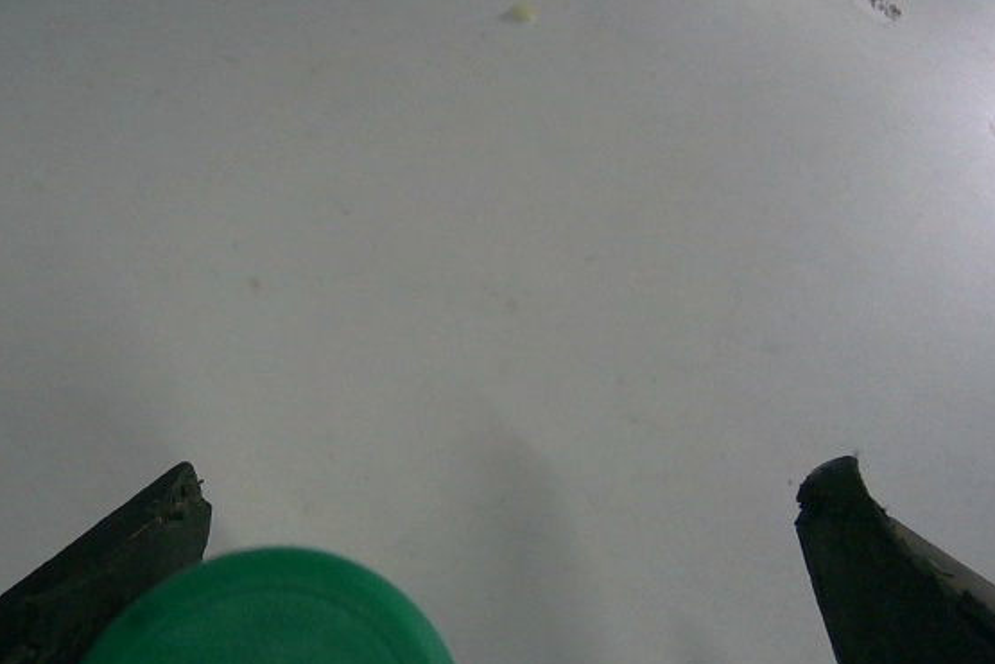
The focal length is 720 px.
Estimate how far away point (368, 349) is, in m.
0.169
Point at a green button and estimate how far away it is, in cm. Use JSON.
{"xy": [266, 646], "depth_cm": 6.6}
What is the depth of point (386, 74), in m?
0.228
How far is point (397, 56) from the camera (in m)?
0.234
